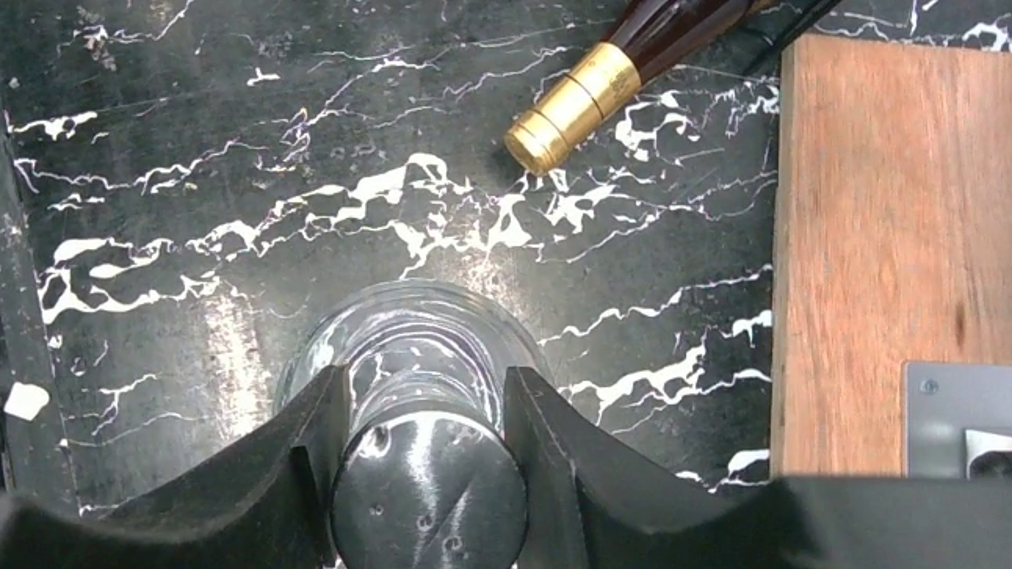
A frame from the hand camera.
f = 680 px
Were the gold cap at (602, 80) swapped with the metal bracket, would the gold cap at (602, 80) move toward the left side of the frame?
=> no
In the camera's image, would moving the metal bracket straight to the left head it toward the gold cap at (602, 80)?
=> yes
If a waterline drawn on the image rose steadily from its bottom edge, which of the gold cap at (602, 80) or the metal bracket would it reach first?
=> the metal bracket
